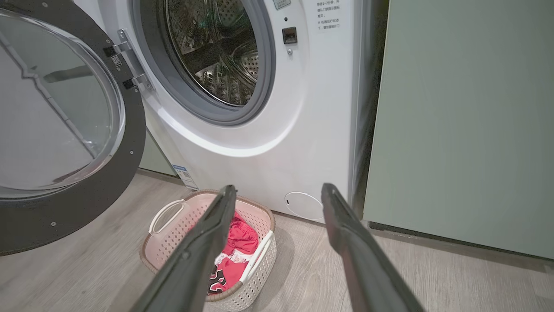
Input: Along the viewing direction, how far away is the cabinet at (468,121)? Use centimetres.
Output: Around 30.0 cm.
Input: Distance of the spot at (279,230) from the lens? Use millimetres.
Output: Maybe 640 mm.
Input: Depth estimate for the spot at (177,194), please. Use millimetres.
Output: Looks like 867 mm.
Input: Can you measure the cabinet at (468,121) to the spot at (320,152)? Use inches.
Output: Estimated: 9.2 in.
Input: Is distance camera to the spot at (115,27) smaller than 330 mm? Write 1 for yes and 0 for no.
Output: 0
